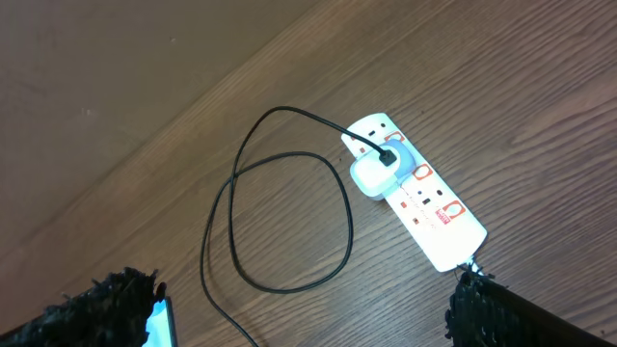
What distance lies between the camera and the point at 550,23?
0.372 meters

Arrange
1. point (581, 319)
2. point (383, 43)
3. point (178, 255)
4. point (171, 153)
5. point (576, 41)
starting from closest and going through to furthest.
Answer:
point (581, 319) → point (576, 41) → point (383, 43) → point (178, 255) → point (171, 153)

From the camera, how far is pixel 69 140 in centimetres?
54.3

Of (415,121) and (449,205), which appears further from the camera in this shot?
(415,121)

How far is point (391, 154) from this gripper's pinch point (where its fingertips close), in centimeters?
26.7

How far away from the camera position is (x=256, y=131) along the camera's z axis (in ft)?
1.670

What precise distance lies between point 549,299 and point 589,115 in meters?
0.197

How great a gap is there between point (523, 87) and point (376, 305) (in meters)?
0.307

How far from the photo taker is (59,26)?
0.406 metres

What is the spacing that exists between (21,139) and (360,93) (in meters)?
0.547

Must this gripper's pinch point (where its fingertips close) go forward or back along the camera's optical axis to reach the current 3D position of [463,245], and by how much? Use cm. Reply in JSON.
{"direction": "forward", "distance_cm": 22.4}

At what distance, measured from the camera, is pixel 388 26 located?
0.465 metres

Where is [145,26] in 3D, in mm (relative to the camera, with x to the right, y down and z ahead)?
(-233, -212, 450)

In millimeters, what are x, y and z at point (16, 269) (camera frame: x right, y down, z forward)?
(-624, 210, 671)

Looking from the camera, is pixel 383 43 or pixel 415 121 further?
pixel 383 43

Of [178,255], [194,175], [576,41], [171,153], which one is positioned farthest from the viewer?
[171,153]

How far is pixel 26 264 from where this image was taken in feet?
2.167

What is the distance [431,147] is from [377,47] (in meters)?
0.178

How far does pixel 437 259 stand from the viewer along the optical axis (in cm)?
32.9

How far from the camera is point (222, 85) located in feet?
1.885

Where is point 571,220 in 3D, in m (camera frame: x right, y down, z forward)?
(0.265, 0.048, 0.310)

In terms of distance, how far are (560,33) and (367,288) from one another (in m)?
0.377

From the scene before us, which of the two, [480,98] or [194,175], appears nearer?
[480,98]

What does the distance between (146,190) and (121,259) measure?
128 millimetres

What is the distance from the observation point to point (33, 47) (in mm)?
413

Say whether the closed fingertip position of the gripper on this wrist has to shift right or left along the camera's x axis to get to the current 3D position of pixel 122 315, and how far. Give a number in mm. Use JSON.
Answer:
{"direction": "left", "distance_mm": 47}

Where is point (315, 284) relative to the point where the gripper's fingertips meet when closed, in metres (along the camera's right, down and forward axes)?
(0.013, 0.108, 0.300)
